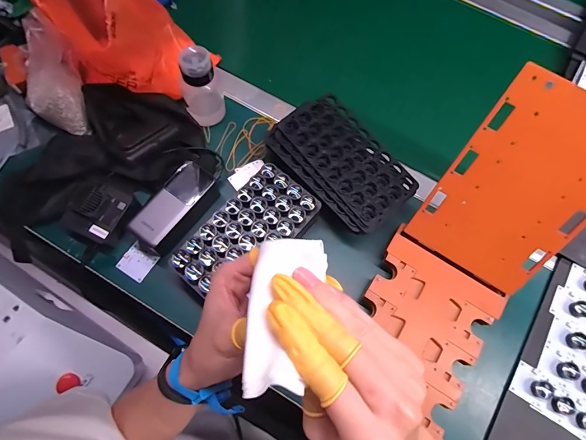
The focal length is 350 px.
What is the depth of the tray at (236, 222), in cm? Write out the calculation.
Endpoints: (191, 287), (297, 183)
True size: about 19.6 cm
Size in pixels = sqrt((297 - 191)^2 + (287 - 183)^2) = 148 px
Distance from the camera = focal length * true size / size in pixels = 350 * 19.6 / 148 = 46.4 cm
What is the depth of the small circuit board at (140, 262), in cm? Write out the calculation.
Endpoints: (138, 241), (118, 269)
True size: about 4.9 cm
Size in pixels = sqrt((138 - 118)^2 + (269 - 241)^2) = 34 px
Distance from the camera = focal length * true size / size in pixels = 350 * 4.9 / 34 = 50.4 cm
